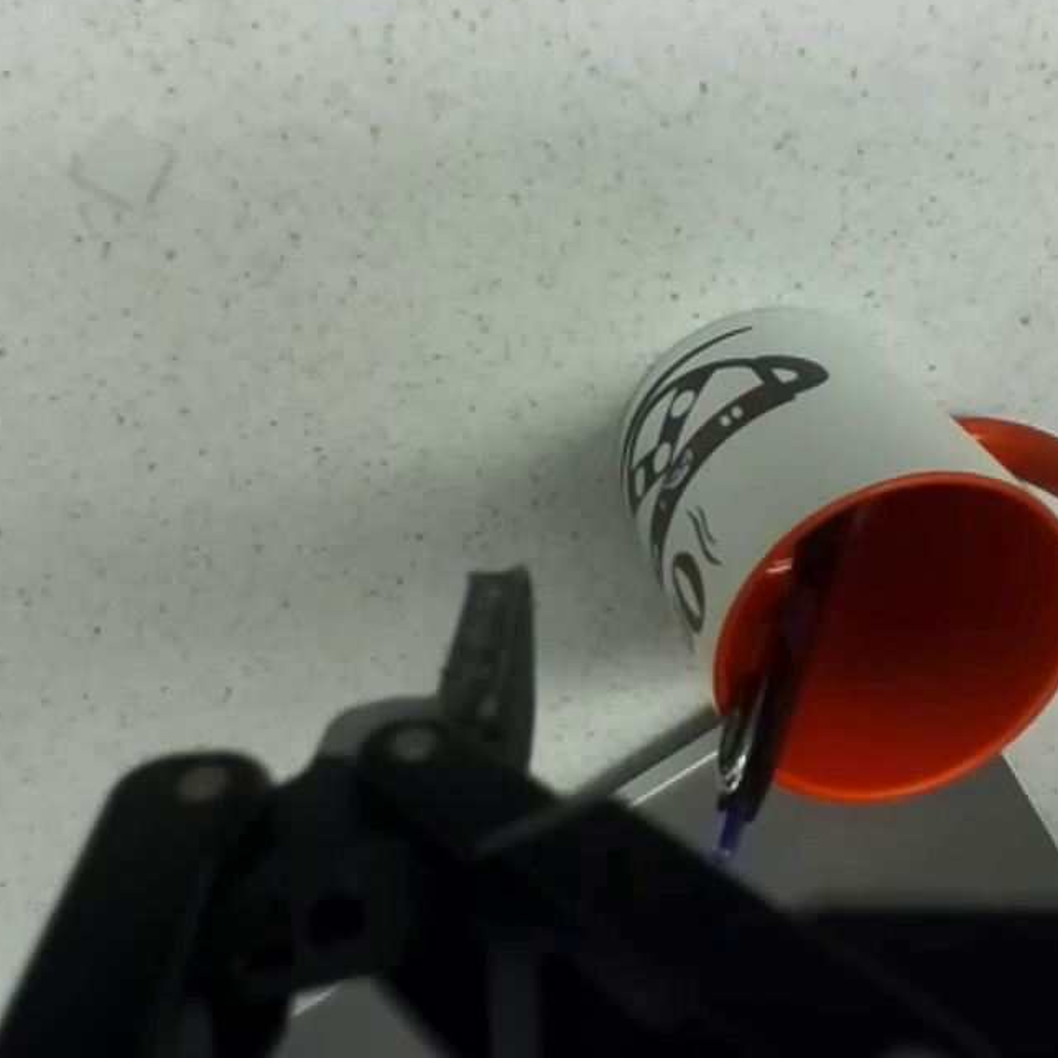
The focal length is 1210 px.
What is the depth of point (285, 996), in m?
0.114
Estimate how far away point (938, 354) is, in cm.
33.6
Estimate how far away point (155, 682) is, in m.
0.331
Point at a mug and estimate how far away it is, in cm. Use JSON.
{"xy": [785, 438], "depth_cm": 25.9}
